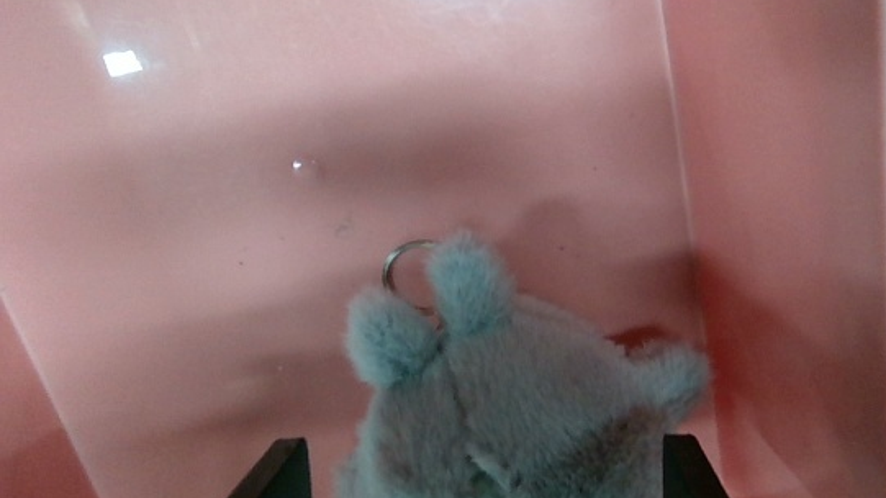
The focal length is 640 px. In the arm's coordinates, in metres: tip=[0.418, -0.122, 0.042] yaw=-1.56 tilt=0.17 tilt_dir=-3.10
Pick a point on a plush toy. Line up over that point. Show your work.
Plush toy: at (500, 479)
Going straight down, the gripper lands at: (486, 451)
Error right in the image ≈ 0.004 m
Error up in the image ≈ 0.007 m, ignoring height (the point only appears below the landing spot because of the viewpoint)
Image right, in the arm's axes = (cos(yaw), sin(yaw)) = (cos(-1.56), sin(-1.56)) = (0.011, -1.000)
Image up, in the arm's axes = (-sin(yaw), cos(yaw)) = (1.000, 0.011)
Move = error right * image right + error up * image up = 0.004 * (0.011, -1.000) + 0.007 * (1.000, 0.011) = (0.007, -0.004) m
New position = tip + move = (0.418, -0.122) + (0.007, -0.004) = (0.425, -0.126) m
Length of the move = sqrt(0.007^2 + (-0.004)^2) = 0.008 m
Already lined up (within 0.02 m)? 0.008 < 0.02, so yes
